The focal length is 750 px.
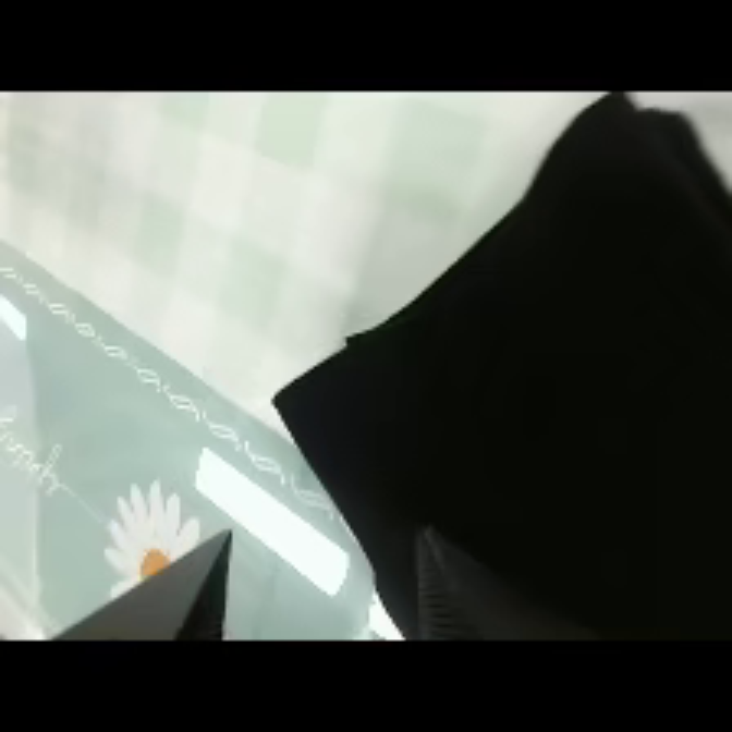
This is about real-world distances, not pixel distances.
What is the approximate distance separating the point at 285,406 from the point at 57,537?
0.933 feet

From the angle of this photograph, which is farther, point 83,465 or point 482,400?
point 83,465

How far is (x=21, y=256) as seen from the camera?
21.74 inches

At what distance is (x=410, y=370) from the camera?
31.6cm

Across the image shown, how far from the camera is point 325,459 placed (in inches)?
14.00

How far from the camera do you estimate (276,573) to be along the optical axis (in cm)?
39.6

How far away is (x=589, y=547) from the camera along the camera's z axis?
27.6 cm

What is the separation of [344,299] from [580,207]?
0.11 m

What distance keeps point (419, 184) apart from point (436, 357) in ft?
0.23

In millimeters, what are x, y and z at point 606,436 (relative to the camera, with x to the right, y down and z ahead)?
(102, 10, 265)

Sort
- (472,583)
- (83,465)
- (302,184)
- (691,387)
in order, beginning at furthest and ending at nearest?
(83,465)
(302,184)
(691,387)
(472,583)

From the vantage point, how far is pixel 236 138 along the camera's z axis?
37.5 cm

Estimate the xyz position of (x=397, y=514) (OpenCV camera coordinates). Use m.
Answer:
(0.035, 0.048, 0.330)

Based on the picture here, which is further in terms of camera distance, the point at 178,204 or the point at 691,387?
the point at 178,204

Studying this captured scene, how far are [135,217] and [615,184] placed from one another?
28.7 centimetres

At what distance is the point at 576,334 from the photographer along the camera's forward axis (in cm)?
26.6

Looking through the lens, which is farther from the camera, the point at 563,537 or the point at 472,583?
the point at 563,537

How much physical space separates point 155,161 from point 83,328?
134 millimetres

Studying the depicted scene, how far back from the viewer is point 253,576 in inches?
16.17

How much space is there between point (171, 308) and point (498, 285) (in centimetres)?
21.3

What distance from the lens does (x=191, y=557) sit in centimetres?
17.4

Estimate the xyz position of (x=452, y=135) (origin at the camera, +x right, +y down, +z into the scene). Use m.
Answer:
(0.052, -0.105, 0.290)

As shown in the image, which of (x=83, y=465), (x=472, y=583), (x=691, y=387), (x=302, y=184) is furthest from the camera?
(x=83, y=465)
